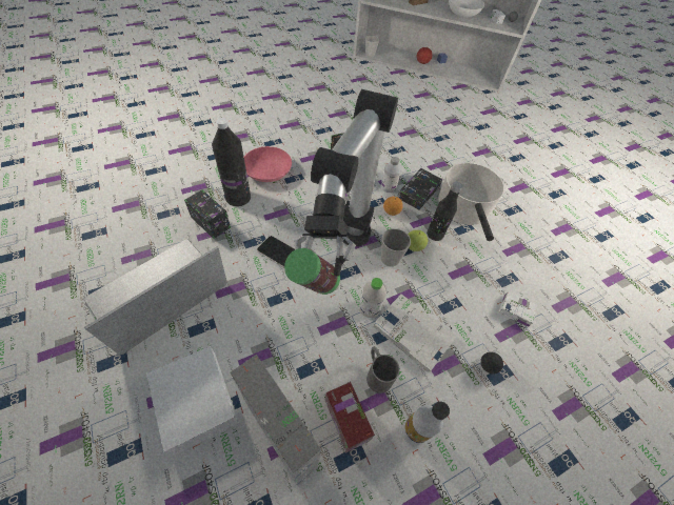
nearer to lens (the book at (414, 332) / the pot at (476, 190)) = the book
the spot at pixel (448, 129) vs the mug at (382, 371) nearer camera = the mug at (382, 371)
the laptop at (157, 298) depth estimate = 879 mm
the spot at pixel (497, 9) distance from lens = 1678 mm
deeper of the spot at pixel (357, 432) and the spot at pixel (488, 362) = the spot at pixel (488, 362)
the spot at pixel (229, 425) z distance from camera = 852 mm
